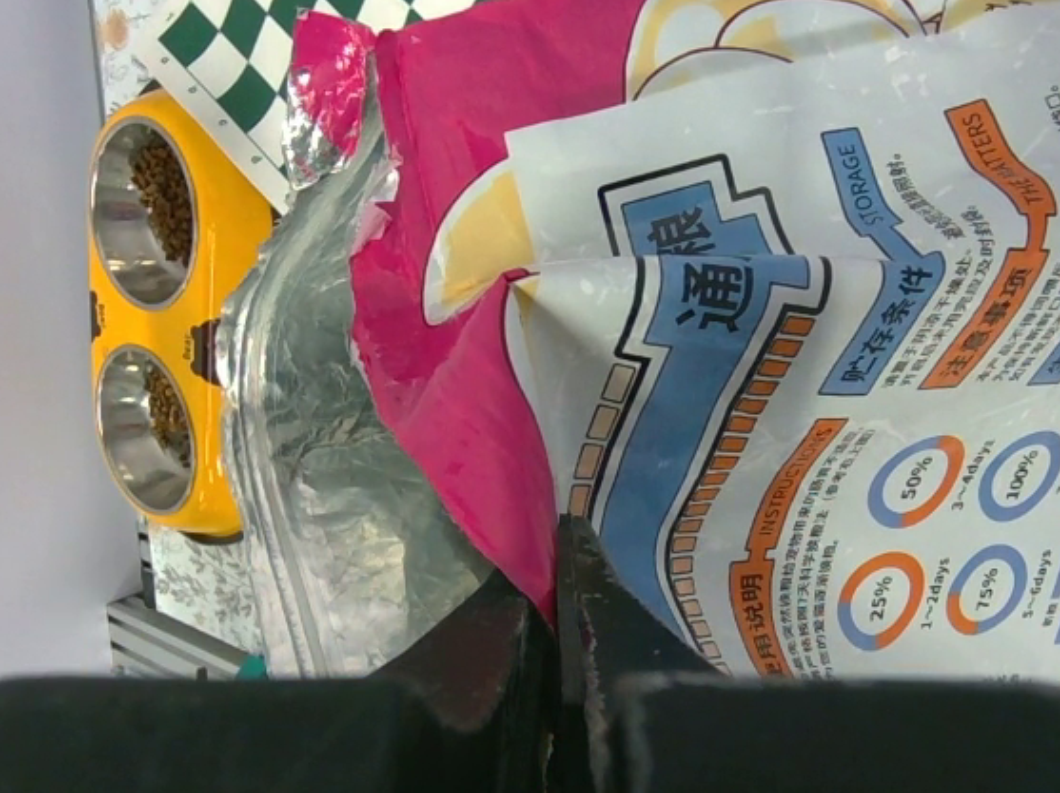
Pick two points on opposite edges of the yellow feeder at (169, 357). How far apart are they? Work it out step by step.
Actual span ≈ 31.9 cm
Opposite edges: (157, 521), (188, 116)
Span in the image = √((188 - 157)² + (521 - 116)²) = 406 px
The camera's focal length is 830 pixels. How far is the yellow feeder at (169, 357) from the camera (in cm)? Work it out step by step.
Depth = focal length × actual span / span in the image = 830 × 31.9 / 406 = 65.2 cm
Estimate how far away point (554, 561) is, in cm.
11.9
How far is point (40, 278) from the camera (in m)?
0.744
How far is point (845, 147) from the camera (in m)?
0.168
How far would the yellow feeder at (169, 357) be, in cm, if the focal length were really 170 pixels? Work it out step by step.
Depth = focal length × actual span / span in the image = 170 × 31.9 / 406 = 13.4 cm
